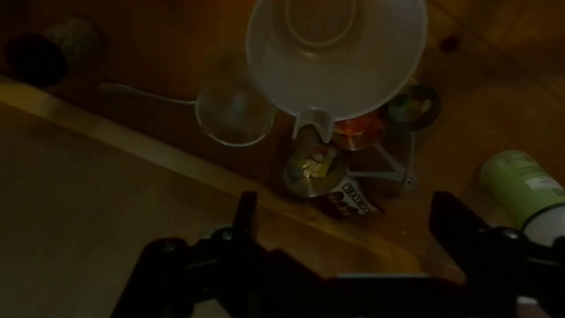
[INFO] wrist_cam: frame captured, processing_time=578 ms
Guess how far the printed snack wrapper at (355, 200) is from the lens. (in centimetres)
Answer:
47.2 cm
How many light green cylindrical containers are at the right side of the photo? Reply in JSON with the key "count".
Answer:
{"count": 1}
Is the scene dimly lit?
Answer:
Yes, it is quite dark.
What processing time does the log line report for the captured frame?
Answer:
The log line reports a processing time of 578 ms.
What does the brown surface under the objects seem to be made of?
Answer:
It seems to be made of wood.
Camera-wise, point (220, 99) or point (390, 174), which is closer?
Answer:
point (220, 99)
